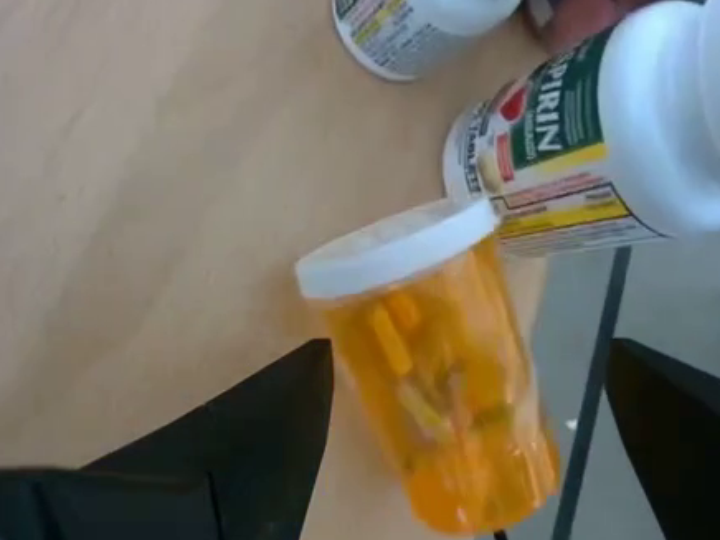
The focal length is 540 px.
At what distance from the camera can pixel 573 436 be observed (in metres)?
1.452

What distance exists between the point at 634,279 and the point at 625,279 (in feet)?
0.171

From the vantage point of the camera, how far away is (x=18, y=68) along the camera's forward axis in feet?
0.480

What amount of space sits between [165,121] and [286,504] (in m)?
0.120

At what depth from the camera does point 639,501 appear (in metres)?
1.554

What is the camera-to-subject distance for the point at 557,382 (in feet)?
4.738

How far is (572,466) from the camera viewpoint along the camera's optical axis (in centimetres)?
144.8

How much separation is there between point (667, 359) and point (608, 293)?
1.635 m

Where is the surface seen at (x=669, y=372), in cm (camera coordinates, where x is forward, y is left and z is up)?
(8.1, -5.0, -1.7)

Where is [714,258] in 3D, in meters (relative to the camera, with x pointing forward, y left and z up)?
(1.830, -1.305, 0.042)

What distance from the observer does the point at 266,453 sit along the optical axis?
7.3cm

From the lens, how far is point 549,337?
4.738ft

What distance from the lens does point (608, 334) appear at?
155.0 cm

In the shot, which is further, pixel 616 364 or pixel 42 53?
pixel 42 53

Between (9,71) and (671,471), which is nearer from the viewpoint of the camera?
(671,471)

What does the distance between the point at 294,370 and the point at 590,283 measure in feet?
5.259

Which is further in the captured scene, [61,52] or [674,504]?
[61,52]
